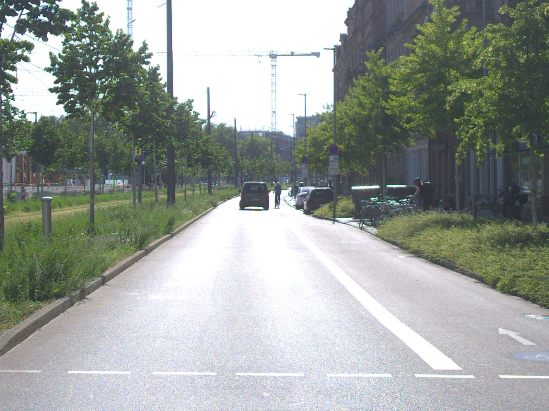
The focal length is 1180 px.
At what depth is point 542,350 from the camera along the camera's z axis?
1148cm

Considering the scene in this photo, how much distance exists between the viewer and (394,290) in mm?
18008

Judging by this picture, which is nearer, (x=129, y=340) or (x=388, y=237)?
(x=129, y=340)

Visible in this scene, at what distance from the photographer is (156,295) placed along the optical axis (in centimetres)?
1644

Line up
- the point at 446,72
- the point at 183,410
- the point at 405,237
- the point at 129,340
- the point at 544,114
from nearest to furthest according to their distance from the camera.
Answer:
the point at 183,410
the point at 129,340
the point at 544,114
the point at 405,237
the point at 446,72

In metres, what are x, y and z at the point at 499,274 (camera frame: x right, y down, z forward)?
(3.75, 1.14, 19.63)

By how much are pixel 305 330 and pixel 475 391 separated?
12.9ft

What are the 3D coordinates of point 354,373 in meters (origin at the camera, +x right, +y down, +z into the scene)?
(0.67, 1.40, 9.81)

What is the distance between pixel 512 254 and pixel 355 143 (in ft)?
148

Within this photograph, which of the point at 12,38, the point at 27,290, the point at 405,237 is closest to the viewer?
the point at 27,290

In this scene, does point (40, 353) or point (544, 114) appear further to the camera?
point (544, 114)

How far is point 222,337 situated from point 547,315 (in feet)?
16.4

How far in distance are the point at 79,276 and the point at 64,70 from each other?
1196cm

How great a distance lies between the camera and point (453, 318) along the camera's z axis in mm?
14347

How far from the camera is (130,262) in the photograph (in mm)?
21326

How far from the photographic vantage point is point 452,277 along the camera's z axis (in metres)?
21.1

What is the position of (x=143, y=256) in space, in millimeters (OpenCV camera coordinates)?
(-2587, 990, 23184)

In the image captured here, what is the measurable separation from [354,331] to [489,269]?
844cm

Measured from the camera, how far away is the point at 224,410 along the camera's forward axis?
801 cm

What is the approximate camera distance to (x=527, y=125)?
83.9 ft

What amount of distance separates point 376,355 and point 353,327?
2116mm

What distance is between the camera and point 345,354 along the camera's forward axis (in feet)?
36.2

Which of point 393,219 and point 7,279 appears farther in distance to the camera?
point 393,219
